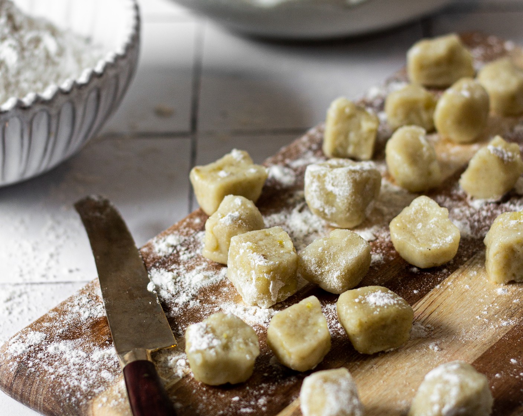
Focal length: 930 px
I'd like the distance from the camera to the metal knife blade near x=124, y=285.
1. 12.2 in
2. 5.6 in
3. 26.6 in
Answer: 1
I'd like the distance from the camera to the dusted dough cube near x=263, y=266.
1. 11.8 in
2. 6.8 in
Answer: 1
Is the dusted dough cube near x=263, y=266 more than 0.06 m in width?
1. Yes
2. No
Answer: 2
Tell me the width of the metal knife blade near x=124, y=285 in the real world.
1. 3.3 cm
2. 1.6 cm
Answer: 2
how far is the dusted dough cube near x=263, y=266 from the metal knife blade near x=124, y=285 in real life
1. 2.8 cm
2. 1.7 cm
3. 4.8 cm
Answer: 3
